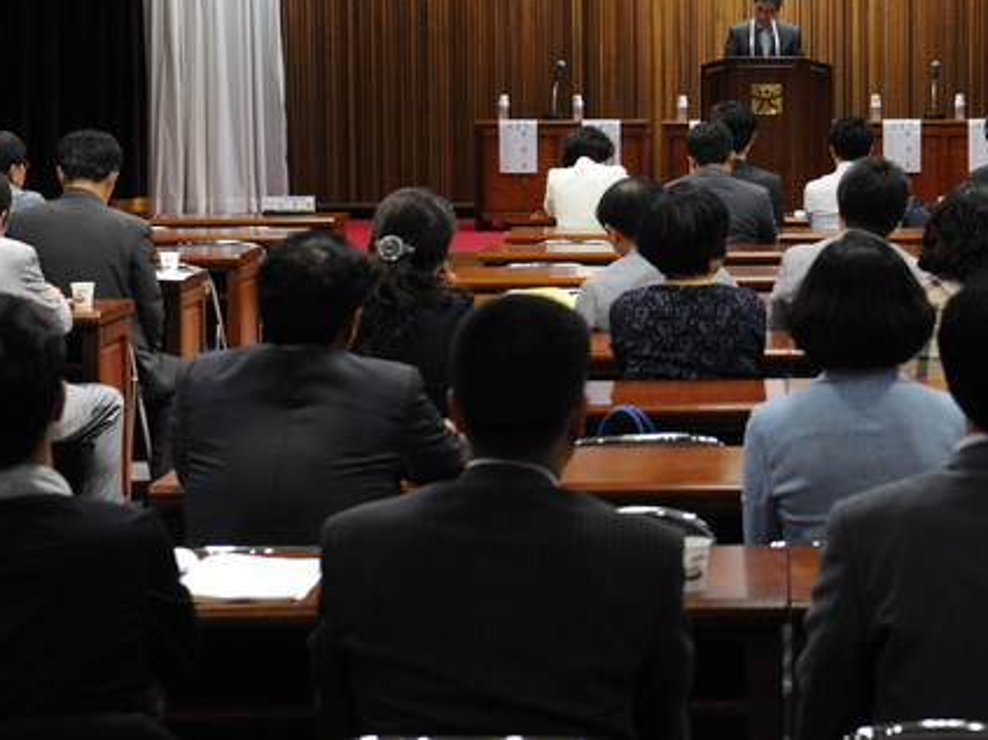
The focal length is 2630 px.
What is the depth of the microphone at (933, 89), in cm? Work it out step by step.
Opposite edges: (940, 61), (933, 119)
Real size across the view ≈ 39.9 cm
Size in the image = √((940 − 933)² + (119 − 61)²) = 58 px
Distance = focal length × real size / size in the image = 2630 × 39.9 / 58 = 1809.3 cm
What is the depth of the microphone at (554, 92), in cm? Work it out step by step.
Opposite edges: (563, 59), (553, 119)
Real size across the view ≈ 41.3 cm
Size in the image = √((563 − 553)² + (119 − 59)²) = 61 px
Distance = focal length × real size / size in the image = 2630 × 41.3 / 61 = 1780.6 cm
